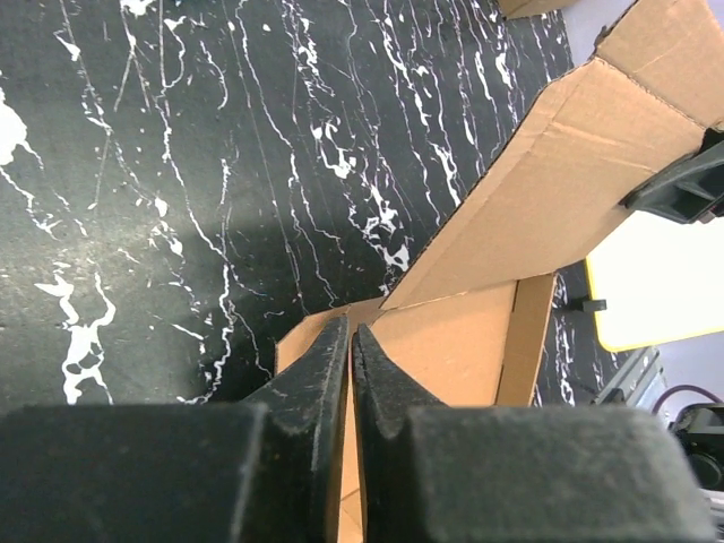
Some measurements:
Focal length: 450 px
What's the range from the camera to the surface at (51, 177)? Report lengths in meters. approximately 0.198 meters
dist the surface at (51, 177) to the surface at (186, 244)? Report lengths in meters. approximately 0.066 meters
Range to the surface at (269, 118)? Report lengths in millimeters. approximately 282 millimeters
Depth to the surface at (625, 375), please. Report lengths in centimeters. approximately 63.1 centimeters
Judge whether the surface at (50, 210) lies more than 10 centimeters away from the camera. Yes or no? yes
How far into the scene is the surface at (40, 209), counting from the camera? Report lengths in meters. approximately 0.193 meters
